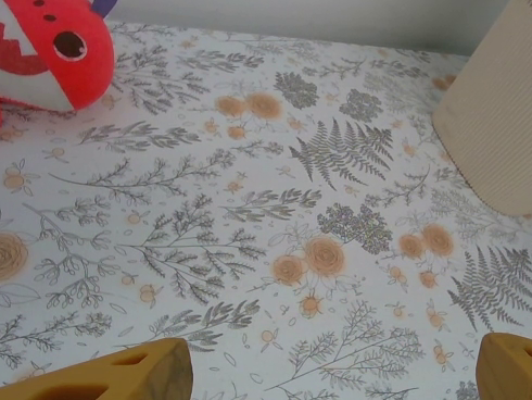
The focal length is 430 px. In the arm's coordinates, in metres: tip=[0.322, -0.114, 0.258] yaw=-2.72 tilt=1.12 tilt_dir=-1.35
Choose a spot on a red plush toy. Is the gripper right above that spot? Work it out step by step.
Red plush toy: at (46, 37)
Spot straight below the gripper: below the image
Gap right in the image ≈ -0.168 m
Gap up in the image ≈ 0.265 m
Image right, in the arm's axes = (cos(yaw), sin(yaw)) = (cos(-2.72), sin(-2.72)) = (-0.912, -0.409)
Image up, in the arm's axes = (-sin(yaw), cos(yaw)) = (0.409, -0.912)
Move = gap right × image right + gap up × image up = -0.168 × (-0.912, -0.409) + 0.265 × (0.409, -0.912) = (0.262, -0.173) m
Target = tip + move = (0.322, -0.114) + (0.262, -0.173) = (0.584, -0.287) m
Length of the move = √(0.262² + (-0.173)²) = 0.314 m
Lined up (within 0.02 m)? 0.314 ≥ 0.02, so no
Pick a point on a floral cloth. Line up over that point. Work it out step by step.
Floral cloth: at (258, 200)
Spot straight below the gripper: below the image
Gap right in the image ≈ 0.026 m
Gap up in the image ≈ 0.221 m
Image right, in the arm's axes = (cos(yaw), sin(yaw)) = (cos(-2.72), sin(-2.72)) = (-0.912, -0.409)
Image up, in the arm's axes = (-sin(yaw), cos(yaw)) = (0.409, -0.912)
Move = gap right × image right + gap up × image up = 0.026 × (-0.912, -0.409) + 0.221 × (0.409, -0.912) = (0.067, -0.212) m
Target = tip + move = (0.322, -0.114) + (0.067, -0.212) = (0.389, -0.326) m
Length of the move = √(0.067² + (-0.212)²) = 0.222 m
Lined up before moving (within 0.02 m)? 0.222 ≥ 0.02, so no
